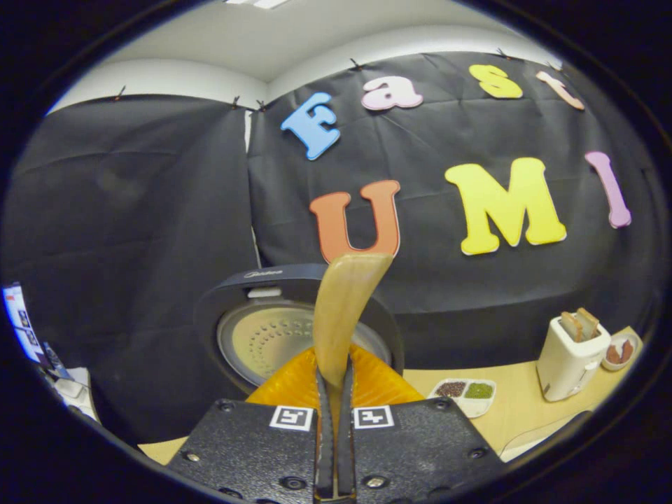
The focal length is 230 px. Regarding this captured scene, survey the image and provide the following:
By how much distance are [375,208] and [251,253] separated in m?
0.535

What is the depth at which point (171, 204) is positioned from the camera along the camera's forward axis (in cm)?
66.9

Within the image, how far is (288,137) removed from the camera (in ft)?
2.822

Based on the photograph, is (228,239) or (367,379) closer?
(367,379)

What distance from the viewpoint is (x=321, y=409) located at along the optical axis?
0.068 metres

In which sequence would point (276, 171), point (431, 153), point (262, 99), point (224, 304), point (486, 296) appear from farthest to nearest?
point (262, 99)
point (276, 171)
point (431, 153)
point (486, 296)
point (224, 304)

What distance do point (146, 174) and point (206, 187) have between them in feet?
1.201

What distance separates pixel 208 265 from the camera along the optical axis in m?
0.708

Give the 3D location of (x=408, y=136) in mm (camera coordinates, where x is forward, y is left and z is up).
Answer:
(638, -247, 444)

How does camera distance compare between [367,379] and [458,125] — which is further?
[458,125]

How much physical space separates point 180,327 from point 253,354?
0.688 m

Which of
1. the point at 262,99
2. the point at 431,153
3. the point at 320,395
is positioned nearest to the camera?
the point at 320,395

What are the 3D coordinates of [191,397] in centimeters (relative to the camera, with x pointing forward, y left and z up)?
(64.0, 64.5, -74.3)

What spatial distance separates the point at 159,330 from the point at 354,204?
3.095 feet

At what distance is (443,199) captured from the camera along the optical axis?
1.942ft

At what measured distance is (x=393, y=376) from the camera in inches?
3.62

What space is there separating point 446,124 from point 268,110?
901 millimetres

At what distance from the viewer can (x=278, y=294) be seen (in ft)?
0.572

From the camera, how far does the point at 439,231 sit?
0.596 meters

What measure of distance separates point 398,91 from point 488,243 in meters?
0.721

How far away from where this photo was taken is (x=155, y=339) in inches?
25.18

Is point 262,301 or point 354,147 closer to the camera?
point 262,301

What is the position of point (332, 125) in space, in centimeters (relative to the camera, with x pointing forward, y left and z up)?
(77.1, 0.9, 57.5)
